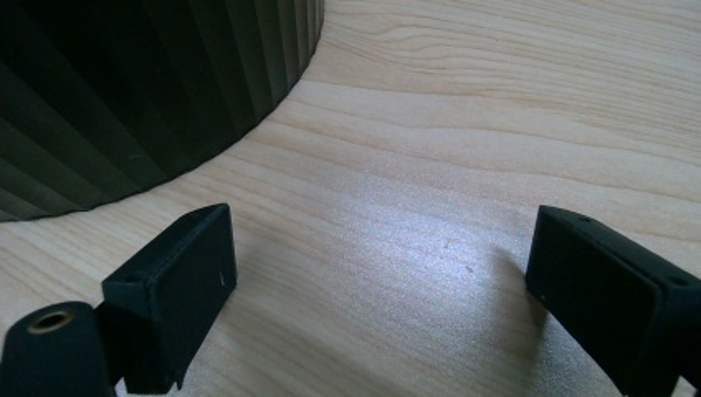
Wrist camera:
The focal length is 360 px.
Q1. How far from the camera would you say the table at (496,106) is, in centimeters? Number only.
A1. 13.0

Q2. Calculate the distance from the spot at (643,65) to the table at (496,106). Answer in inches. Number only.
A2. 2.6

